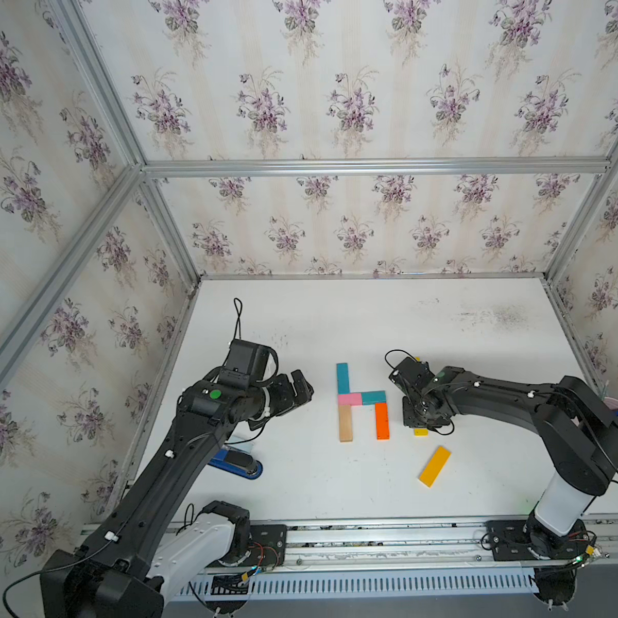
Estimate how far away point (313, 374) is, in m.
1.001
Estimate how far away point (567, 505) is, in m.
0.575
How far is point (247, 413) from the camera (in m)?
0.573
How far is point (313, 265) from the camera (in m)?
1.242
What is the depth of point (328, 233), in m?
1.150
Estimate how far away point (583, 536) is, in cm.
75.2
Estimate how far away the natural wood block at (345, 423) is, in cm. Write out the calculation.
Edges: (345, 404), (345, 442)
True span: about 9.1 cm
Apparent span = 442 - 404 = 38 px
Focal length: about 380 px
Distance from the camera = focal length * true span / apparent span = 380 * 9.1 / 38 = 91.0 cm
